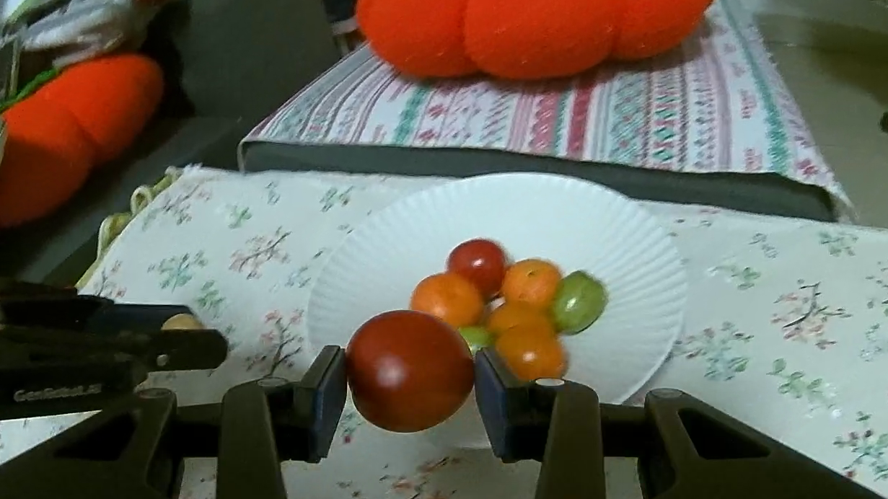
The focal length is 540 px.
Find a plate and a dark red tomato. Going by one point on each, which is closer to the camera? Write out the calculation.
Plate: pixel (630, 249), depth ≈ 29.5 cm
Dark red tomato: pixel (410, 368), depth ≈ 13.4 cm
Depths: 13.4 < 29.5
Answer: dark red tomato
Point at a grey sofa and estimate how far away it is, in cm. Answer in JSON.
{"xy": [242, 32], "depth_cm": 59.1}
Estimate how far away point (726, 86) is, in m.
0.378
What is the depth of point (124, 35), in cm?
55.0
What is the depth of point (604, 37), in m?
0.368
